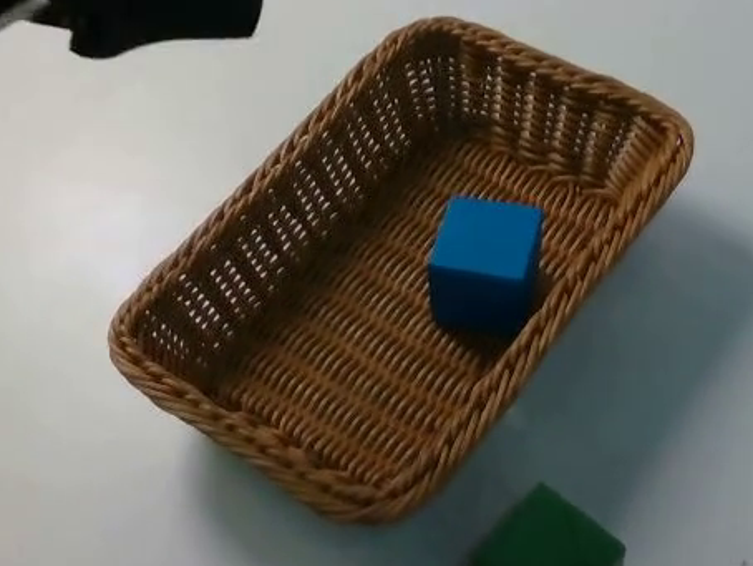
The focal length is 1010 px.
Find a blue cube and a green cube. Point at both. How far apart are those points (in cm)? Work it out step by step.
Blue cube: at (485, 263), depth ≈ 51.4 cm
Green cube: at (548, 565), depth ≈ 44.2 cm
Difference in the image plane ≈ 14.2 cm
Depth difference = 51.4 − 44.2 = 7.2 cm
Straight-line distance = √(difference in the image plane² + depth difference²) = √(14.2² + 7.2²) = 15.9 cm
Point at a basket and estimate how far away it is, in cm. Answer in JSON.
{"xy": [319, 487], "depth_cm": 45.4}
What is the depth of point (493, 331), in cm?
55.0
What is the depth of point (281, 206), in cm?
57.1
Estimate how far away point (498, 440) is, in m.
0.53
